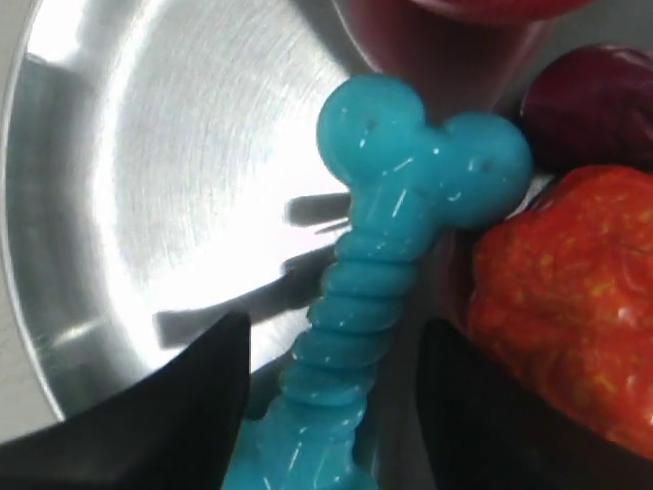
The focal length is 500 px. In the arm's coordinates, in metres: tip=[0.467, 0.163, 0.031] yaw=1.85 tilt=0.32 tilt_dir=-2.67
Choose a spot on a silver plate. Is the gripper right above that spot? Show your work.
Silver plate: pixel (173, 199)
Going straight down, the gripper lands at: (333, 353)
Error right in the image: about -0.050 m
Error up in the image: about 0.038 m
Image right, in the arm's axes = (cos(yaw), sin(yaw)) = (cos(1.85), sin(1.85)) = (-0.276, 0.961)
Image up, in the arm's axes = (-sin(yaw), cos(yaw)) = (-0.961, -0.276)
Move = error right * image right + error up * image up = -0.050 * (-0.276, 0.961) + 0.038 * (-0.961, -0.276) = (-0.023, -0.059) m
Goal = tip + move = (0.467, 0.163) + (-0.023, -0.059) = (0.444, 0.104) m
Length of the move = sqrt((-0.023)^2 + (-0.059)^2) = 0.063 m
Lined up (within 0.02 m)? 0.063 >= 0.02, so no
